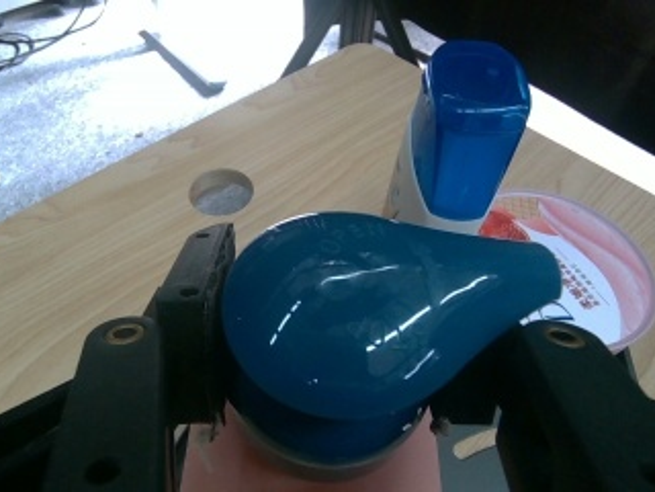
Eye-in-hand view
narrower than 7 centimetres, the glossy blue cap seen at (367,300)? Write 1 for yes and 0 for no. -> 1
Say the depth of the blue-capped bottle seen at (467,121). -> 13.6 centimetres
